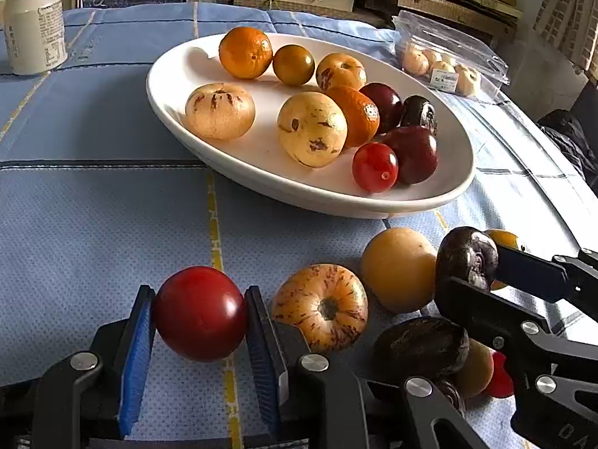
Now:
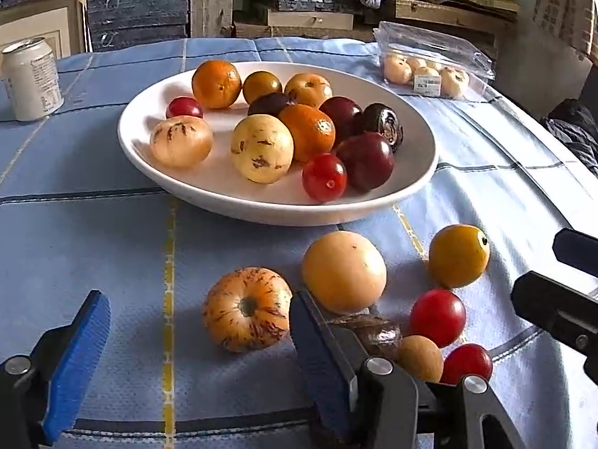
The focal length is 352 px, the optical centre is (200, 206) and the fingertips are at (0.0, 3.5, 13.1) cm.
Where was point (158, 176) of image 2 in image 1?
[203, 147]
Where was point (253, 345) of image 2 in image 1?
[330, 351]
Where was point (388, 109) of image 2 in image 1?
[428, 103]
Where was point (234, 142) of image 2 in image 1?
[284, 119]
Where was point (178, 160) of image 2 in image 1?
[220, 132]
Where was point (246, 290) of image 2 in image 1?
[326, 291]
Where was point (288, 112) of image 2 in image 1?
[334, 93]
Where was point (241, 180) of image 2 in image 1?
[289, 160]
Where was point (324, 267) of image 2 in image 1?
[388, 265]
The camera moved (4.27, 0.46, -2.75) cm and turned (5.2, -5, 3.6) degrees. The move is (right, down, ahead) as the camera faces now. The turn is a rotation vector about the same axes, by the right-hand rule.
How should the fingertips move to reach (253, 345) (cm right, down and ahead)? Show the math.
Same point in image 1: (330, 351)
Lens distortion: too large to triangulate
Estimated depth ~ 14.1 cm
Right of the camera ~ 2.3 cm
Down from the camera ~ 5.9 cm
Offset = (right, down, depth) - fingertips = (2.3, 5.9, 14.1) - (0.0, 3.5, 13.1) = (2.3, 2.4, 1.0) cm
If I closed now, would that point be between the fingertips? no
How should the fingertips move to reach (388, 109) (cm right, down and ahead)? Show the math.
Same point in image 1: (428, 103)
Lens distortion: too large to triangulate
Estimated depth ~ 23.9 cm
Right of the camera ~ 14.7 cm
Down from the camera ~ -7.6 cm
Offset = (right, down, depth) - fingertips = (14.7, -7.6, 23.9) - (0.0, 3.5, 13.1) = (14.7, -11.1, 10.8) cm
If I closed now, would that point be between the fingertips? no
